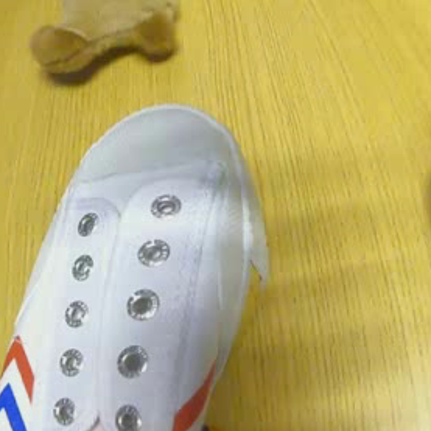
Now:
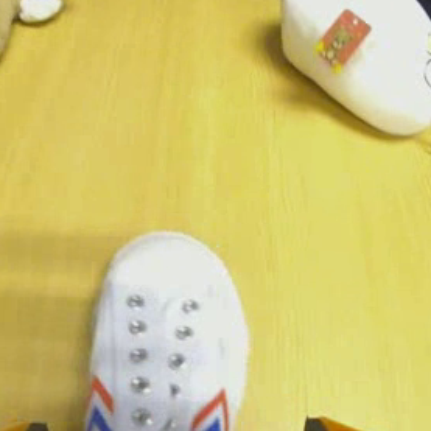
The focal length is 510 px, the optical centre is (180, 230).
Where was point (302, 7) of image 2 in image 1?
out of view
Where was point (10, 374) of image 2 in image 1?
[389, 330]
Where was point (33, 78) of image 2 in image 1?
[226, 18]
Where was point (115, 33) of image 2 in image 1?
out of view
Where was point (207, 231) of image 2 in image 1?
out of view
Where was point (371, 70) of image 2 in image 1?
out of view
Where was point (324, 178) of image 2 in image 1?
out of view
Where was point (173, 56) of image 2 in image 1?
out of view
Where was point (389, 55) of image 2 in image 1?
out of view
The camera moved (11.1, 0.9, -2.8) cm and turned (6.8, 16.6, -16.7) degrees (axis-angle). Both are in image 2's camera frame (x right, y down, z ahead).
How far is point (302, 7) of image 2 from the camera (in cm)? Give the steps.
Match in image 1: out of view, so can't triangulate
Depth by eye: about 40.5 cm
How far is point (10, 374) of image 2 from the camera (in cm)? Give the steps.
Match in image 1: (389, 330)
Lens distortion: too large to triangulate
Depth by eye: about 27.9 cm
